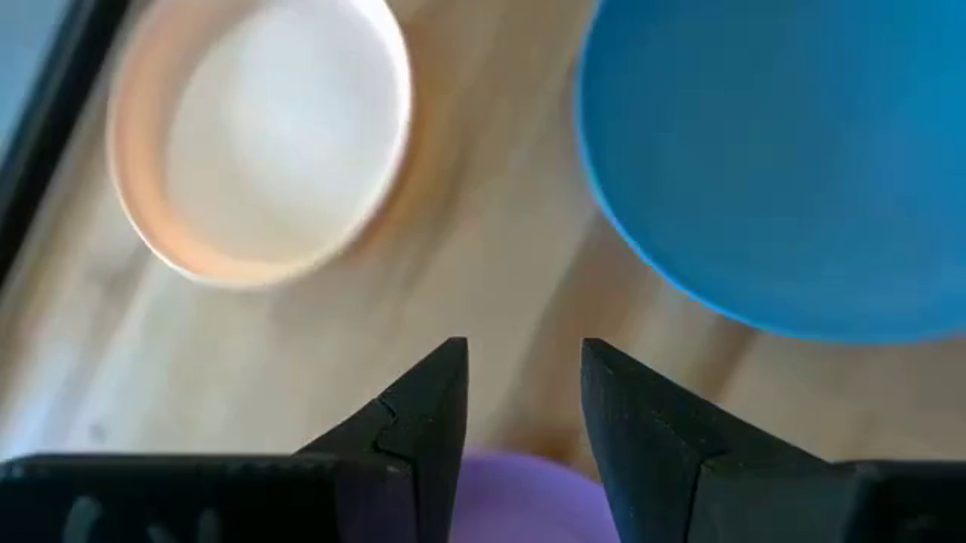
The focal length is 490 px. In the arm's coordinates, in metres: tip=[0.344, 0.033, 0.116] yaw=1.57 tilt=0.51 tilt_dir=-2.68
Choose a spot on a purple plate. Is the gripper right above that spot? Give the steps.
Purple plate: at (529, 500)
Spot straight below the gripper: (574, 343)
Gap right in the image ≈ -0.022 m
Gap up in the image ≈ -0.072 m
Image right, in the arm's axes = (cos(yaw), sin(yaw)) = (cos(1.57), sin(1.57)) = (0.001, 1.000)
Image up, in the arm's axes = (-sin(yaw), cos(yaw)) = (-1.000, 0.001)
Move = gap right × image right + gap up × image up = -0.022 × (0.001, 1.000) + (-0.072) × (-1.000, 0.001) = (0.072, -0.022) m
New position = tip + move = (0.344, 0.033) + (0.072, -0.022) = (0.416, 0.011) m
Distance to move = √(0.072² + (-0.022)²) = 0.075 m
Lined up (within 0.02 m)? 0.075 ≥ 0.02, so no
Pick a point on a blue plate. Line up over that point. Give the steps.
Blue plate: at (773, 107)
Spot straight below the gripper: (574, 343)
Gap right in the image ≈ 0.089 m
Gap up in the image ≈ 0.101 m
Image right, in the arm's axes = (cos(yaw), sin(yaw)) = (cos(1.57), sin(1.57)) = (0.001, 1.000)
Image up, in the arm's axes = (-sin(yaw), cos(yaw)) = (-1.000, 0.001)
Move = gap right × image right + gap up × image up = 0.089 × (0.001, 1.000) + 0.101 × (-1.000, 0.001) = (-0.101, 0.089) m
New position = tip + move = (0.344, 0.033) + (-0.101, 0.089) = (0.243, 0.122) m
Distance to move = √((-0.101)² + 0.089²) = 0.135 m
Lined up before moving (within 0.02 m)? 0.135 ≥ 0.02, so no
